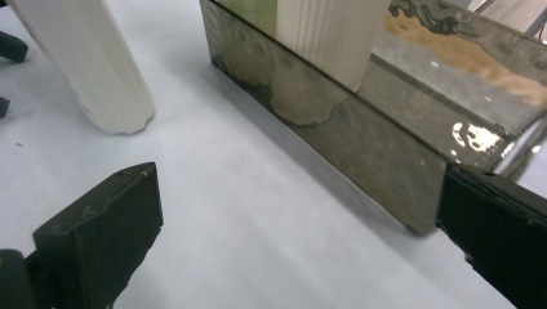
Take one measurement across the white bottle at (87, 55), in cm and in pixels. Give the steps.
Physical size ≈ 4.4 cm
Opposite edges: (64, 71), (120, 33)
Size in pixels = √((120 - 64)² + (71 - 33)²) = 68 px
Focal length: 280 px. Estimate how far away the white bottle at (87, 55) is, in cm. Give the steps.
Distance = focal length · physical size / size in pixels = 280 · 4.4 / 68 = 18.1 cm
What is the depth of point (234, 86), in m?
0.276
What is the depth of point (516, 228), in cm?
6.2
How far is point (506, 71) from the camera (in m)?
0.229
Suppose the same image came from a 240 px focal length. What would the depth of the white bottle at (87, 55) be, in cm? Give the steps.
Distance = focal length · physical size / size in pixels = 240 · 4.4 / 68 = 15.5 cm
